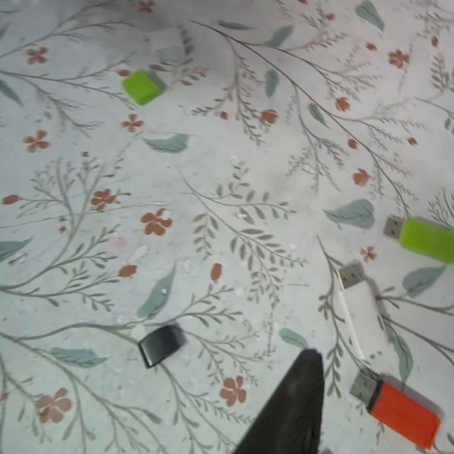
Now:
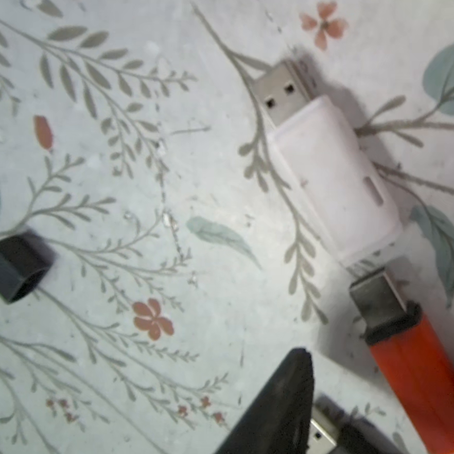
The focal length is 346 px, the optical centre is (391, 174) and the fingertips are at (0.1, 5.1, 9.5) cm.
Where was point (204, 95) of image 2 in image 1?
[309, 270]
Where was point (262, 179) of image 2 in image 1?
[326, 313]
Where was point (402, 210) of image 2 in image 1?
[388, 336]
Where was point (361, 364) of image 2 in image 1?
[353, 426]
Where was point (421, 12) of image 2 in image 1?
[405, 258]
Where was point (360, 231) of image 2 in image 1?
[372, 341]
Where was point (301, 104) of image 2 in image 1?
[357, 282]
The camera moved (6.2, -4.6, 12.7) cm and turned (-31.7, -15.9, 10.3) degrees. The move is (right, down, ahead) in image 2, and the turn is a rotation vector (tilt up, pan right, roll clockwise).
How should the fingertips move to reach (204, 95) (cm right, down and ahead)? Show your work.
Same point in image 1: (309, 270)
Lens distortion: small
Corrected for the turn = (309, 270) rotated by (31.7, 15.9, -10.3) degrees = (409, 78)
Shift in x = 409 − 204 = 205 px
Pixels from centre = 409 − 391 = 18 px
Depth = (focal length × move right − pixels from centre × move ahead) / shift = (346 × 6.2 − 18 × 12.7) / 205 = (2145.2 − 228.6) / 205 = 1916.6 / 205 = 9.3 cm
Right of the camera = (x − centre x) × depth / focal length = (204 − 391) × 9.3 / 346 = -5.0 cm
Down from the camera = (y − centre y) × depth / focal length = (95 − 174) × 9.3 / 346 = -2.1 cm
From the fingertips = (right, down, depth) − fingertips = (-5.0, -2.1, 9.3) − (0.1, 5.1, 9.5) = (-5.1, -7.2, -0.2) cm
Would the fingertips close on that exact spot? no
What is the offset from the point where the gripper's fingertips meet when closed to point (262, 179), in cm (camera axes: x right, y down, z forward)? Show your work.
Same point in image 1: (326, 313)
Lens distortion: small
Corrected for the turn = (326, 313) rotated by (31.7, 15.9, -10.3) degrees = (433, 114)
Shift in x = 433 − 262 = 171 px
Pixels from centre = 433 − 391 = 42 px
Depth = (focal length × move right − pixels from centre × move ahead) / shift = (346 × 6.2 − 42 × 12.7) / 171 = (2145.2 − 533.4) / 171 = 1611.8 / 171 = 9.4 cm
Right of the camera = (x − centre x) × depth / focal length = (262 − 391) × 9.4 / 346 = -3.5 cm
Down from the camera = (y − centre y) × depth / focal length = (179 − 174) × 9.4 / 346 = 0.1 cm
From the fingertips = (right, down, depth) − fingertips = (-3.5, 0.1, 9.4) − (0.1, 5.1, 9.5) = (-3.6, -5.0, -0.1) cm
Would the fingertips close on that exact spot? no
